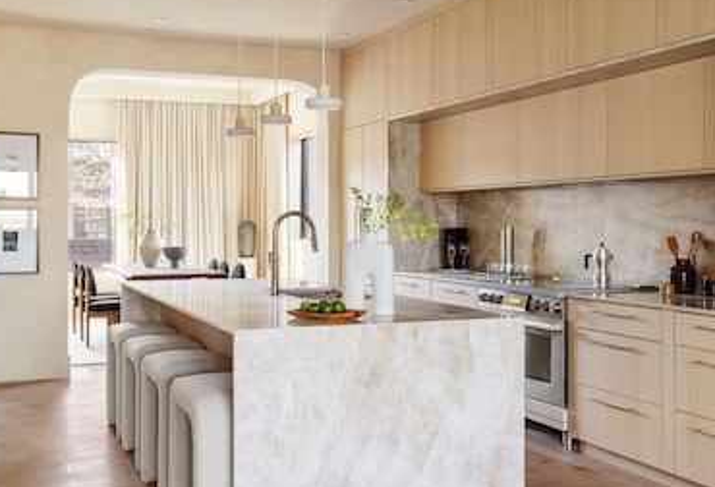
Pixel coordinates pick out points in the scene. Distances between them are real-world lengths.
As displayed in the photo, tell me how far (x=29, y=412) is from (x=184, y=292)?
1.90 meters

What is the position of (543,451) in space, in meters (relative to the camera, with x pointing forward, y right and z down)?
(4.53, 0.98, 1.09)

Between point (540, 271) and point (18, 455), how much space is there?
3.42 meters

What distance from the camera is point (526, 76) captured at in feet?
16.1

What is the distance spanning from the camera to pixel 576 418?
14.7 ft

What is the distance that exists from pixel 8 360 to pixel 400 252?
10.1ft

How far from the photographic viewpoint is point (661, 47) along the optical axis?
3.93 metres

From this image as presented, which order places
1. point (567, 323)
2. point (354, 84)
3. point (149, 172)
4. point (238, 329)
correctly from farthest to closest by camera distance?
point (149, 172), point (354, 84), point (567, 323), point (238, 329)

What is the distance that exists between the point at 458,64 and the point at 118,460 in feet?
10.6

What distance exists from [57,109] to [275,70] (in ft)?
5.62

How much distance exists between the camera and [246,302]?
3691 mm

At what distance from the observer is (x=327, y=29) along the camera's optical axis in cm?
649

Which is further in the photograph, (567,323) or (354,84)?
(354,84)

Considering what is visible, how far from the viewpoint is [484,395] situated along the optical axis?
3205mm

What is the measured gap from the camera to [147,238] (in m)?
8.27

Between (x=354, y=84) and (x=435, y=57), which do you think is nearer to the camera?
(x=435, y=57)

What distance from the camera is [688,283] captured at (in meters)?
4.43

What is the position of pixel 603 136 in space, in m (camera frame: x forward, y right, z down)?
(4.62, 1.32, -0.58)

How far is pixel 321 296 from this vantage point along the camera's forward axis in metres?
4.00

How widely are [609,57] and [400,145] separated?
98.2 inches

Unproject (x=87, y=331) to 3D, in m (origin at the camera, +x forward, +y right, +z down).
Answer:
(8.20, -2.60, 0.85)

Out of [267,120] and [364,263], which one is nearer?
[364,263]

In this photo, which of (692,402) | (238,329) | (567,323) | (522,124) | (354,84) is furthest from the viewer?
(354,84)
